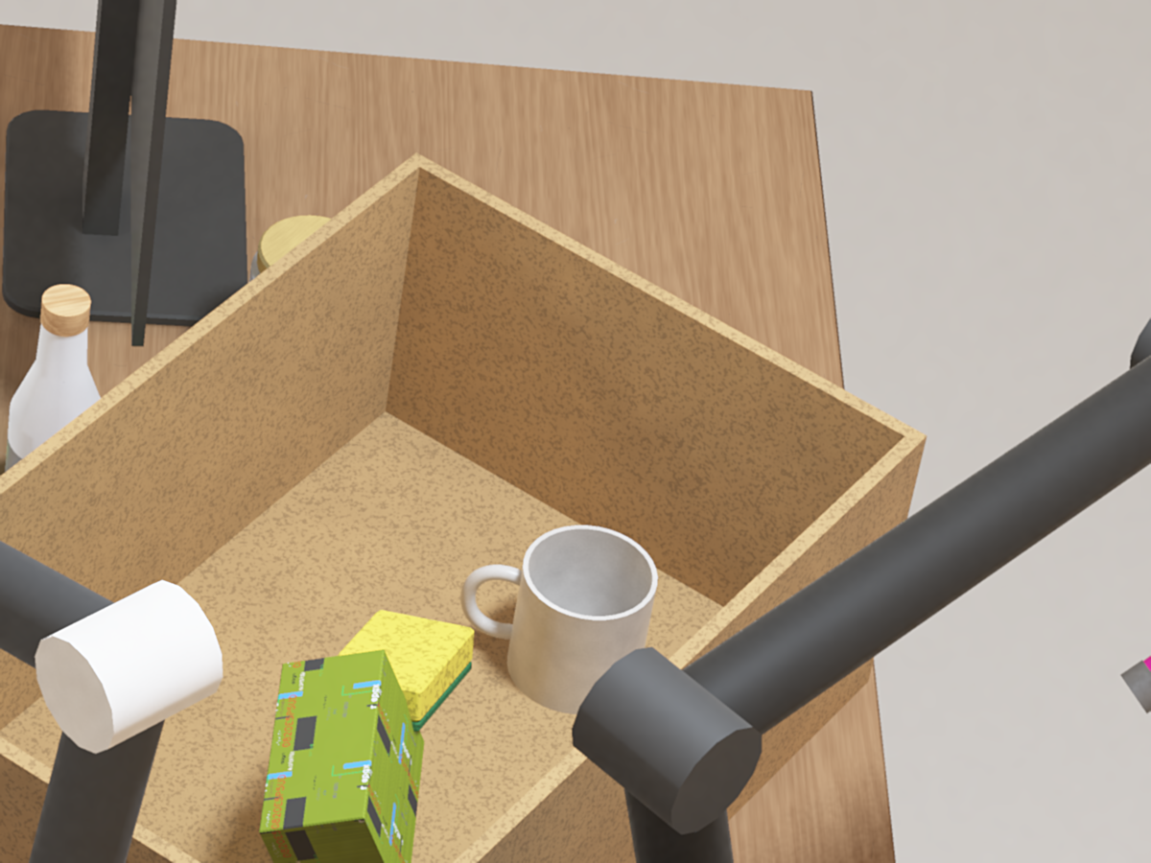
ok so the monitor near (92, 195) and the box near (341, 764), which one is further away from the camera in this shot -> The monitor.
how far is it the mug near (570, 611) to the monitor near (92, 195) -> About 48 centimeters.
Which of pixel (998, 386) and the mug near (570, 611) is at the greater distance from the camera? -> Pixel (998, 386).
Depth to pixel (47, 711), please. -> About 318 centimeters.
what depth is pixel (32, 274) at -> About 348 centimeters.
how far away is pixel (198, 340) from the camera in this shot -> About 314 centimeters.
